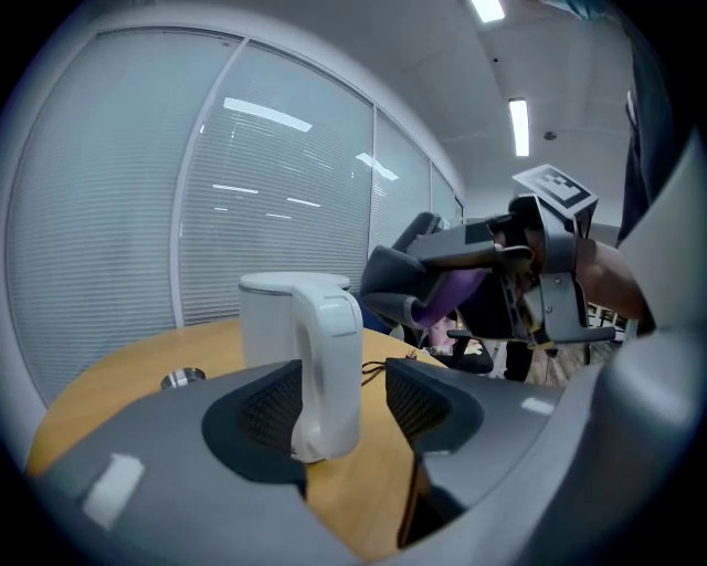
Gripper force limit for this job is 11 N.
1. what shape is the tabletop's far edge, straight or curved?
curved
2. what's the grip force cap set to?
11 N
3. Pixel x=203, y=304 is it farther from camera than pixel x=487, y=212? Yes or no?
No
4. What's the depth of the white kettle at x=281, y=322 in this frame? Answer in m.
0.135 m
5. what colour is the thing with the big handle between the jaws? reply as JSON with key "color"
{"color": "white"}
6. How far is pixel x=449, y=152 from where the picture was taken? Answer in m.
2.342 m
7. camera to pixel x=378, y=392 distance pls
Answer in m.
0.323 m
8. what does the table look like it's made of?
wood or wood laminate
